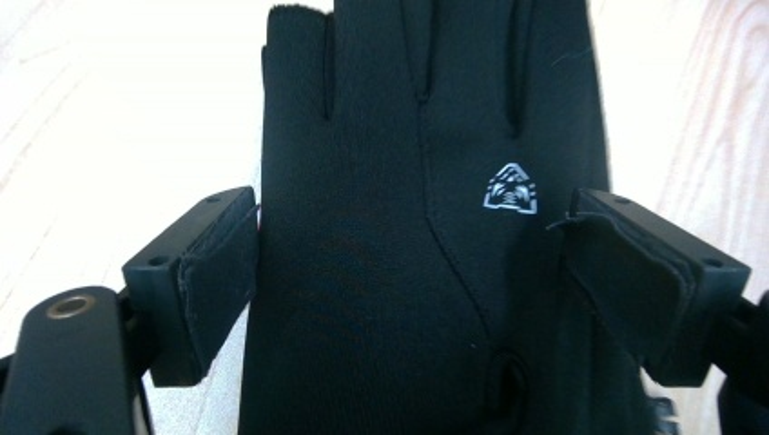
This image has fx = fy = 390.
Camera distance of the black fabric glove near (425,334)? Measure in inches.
4.1 in
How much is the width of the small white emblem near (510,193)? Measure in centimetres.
1.4 cm
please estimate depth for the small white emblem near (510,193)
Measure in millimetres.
118 mm
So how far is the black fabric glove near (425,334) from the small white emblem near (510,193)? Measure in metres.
0.049 m
